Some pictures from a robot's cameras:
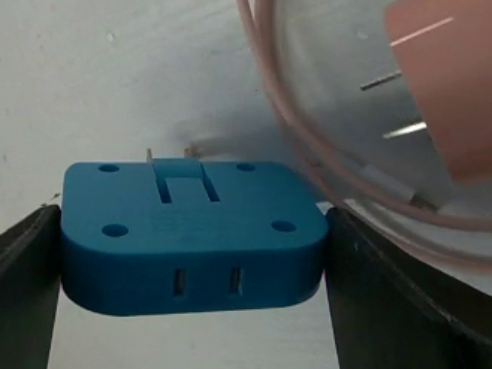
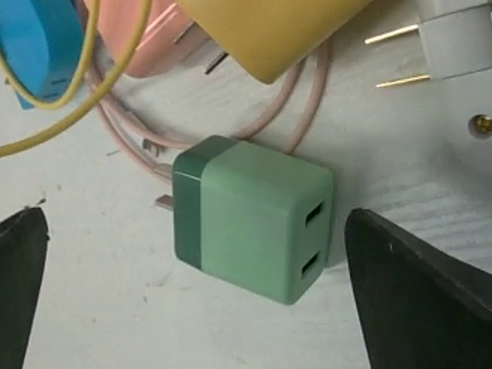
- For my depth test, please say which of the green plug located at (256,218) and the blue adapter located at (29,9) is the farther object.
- The blue adapter
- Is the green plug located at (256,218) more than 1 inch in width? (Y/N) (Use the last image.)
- Y
